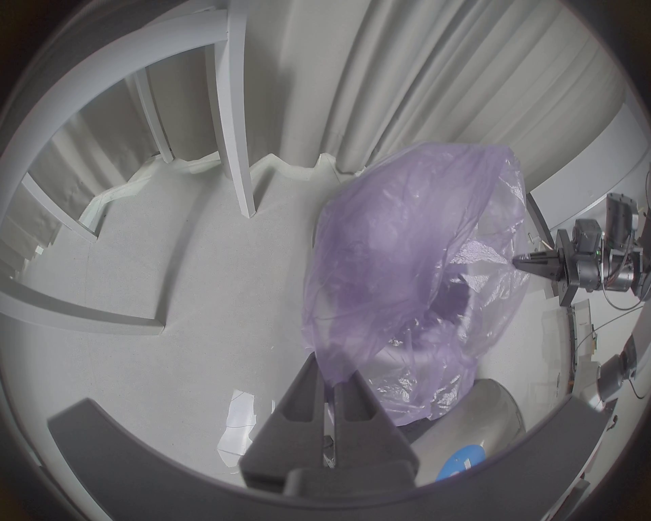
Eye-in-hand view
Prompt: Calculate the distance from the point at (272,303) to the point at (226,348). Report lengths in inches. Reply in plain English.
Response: They're about 5.2 inches apart.

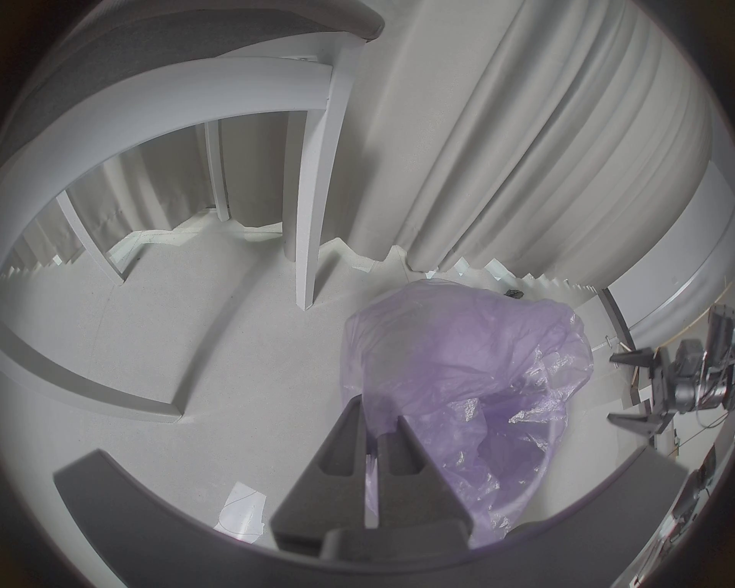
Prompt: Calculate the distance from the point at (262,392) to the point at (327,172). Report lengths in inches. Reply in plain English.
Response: They're about 13.9 inches apart.

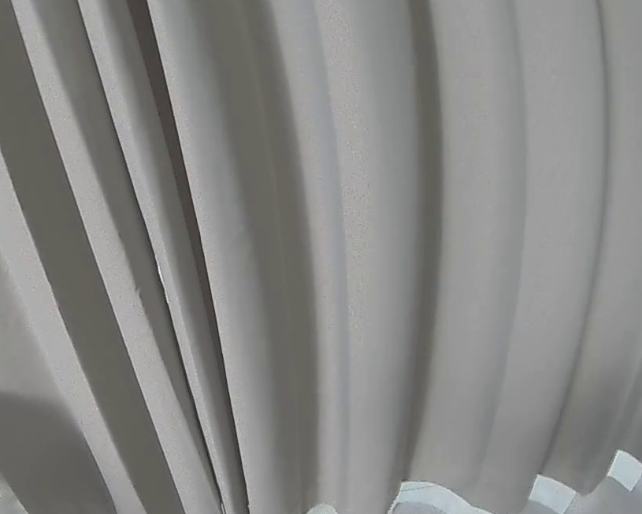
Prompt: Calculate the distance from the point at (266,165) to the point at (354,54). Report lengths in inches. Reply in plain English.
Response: They're about 5.8 inches apart.

